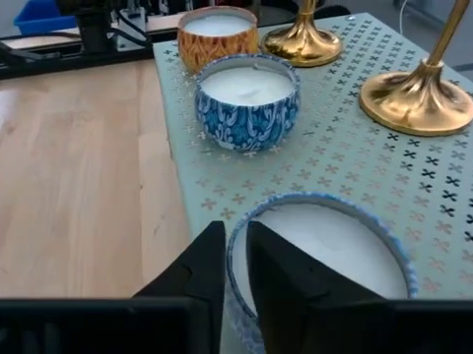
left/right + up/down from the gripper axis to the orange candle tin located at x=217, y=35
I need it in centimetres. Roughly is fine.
left by 0 and up by 7
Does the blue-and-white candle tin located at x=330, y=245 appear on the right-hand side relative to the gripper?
yes
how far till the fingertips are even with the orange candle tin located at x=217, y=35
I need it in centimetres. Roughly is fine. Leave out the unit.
15
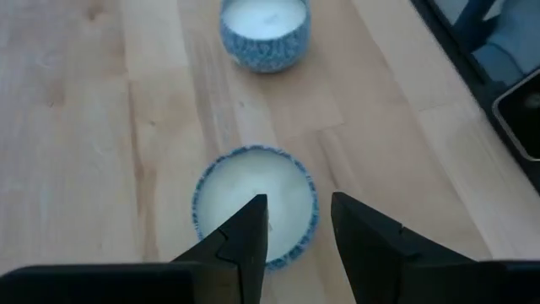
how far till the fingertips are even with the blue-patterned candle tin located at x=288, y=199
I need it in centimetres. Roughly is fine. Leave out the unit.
2
